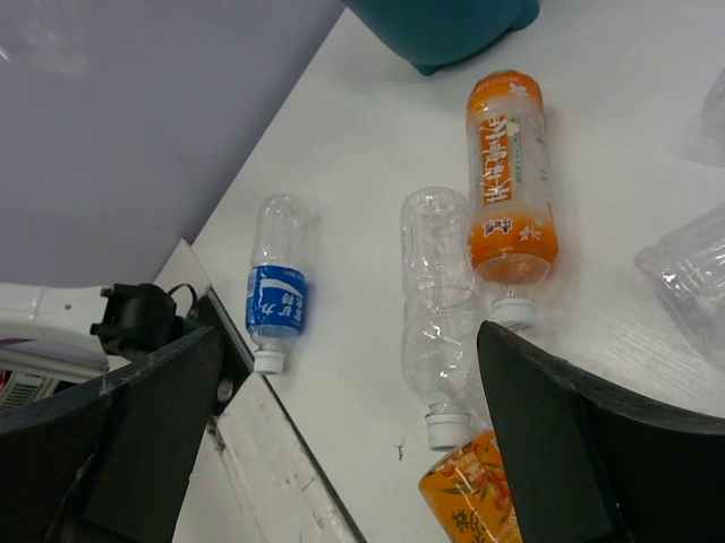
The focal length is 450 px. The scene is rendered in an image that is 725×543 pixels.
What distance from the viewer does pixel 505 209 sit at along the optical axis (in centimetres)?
31.7

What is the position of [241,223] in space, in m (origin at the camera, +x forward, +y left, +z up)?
(0.698, 0.191, 0.080)

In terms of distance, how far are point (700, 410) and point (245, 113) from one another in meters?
0.74

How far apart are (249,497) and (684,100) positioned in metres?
0.52

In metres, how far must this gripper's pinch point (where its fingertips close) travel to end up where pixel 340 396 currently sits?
0.30

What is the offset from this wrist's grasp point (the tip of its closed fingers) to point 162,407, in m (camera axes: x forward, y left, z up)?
(-0.044, 0.042, -0.012)

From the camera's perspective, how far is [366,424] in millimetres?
403

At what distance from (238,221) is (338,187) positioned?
218mm

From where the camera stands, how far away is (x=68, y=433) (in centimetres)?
7.2

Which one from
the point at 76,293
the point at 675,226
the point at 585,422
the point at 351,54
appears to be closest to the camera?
the point at 585,422

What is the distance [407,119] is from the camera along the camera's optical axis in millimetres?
526

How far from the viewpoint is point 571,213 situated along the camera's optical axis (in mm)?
351

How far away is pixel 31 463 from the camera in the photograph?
0.211ft

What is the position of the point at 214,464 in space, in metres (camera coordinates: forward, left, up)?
(0.526, 0.177, -0.224)

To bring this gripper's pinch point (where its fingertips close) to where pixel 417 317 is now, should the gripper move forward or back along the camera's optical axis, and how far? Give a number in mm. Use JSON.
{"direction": "forward", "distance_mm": 197}

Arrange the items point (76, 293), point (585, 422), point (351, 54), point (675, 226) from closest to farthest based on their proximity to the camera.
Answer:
point (585, 422) < point (675, 226) < point (76, 293) < point (351, 54)

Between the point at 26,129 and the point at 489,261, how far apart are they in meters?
0.68

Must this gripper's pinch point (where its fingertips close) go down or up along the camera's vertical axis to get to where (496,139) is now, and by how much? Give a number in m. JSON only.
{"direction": "up", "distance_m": 0.124}

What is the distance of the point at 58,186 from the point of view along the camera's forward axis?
0.68m

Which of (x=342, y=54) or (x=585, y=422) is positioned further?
(x=342, y=54)

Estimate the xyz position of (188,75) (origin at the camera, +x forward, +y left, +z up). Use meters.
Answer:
(0.698, 0.277, 0.314)

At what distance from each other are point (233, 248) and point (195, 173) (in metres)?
0.19

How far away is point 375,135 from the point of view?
0.55 meters

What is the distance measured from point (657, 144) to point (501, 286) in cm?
15.5

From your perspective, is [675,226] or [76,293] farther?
[76,293]

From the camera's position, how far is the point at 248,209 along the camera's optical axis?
700 mm
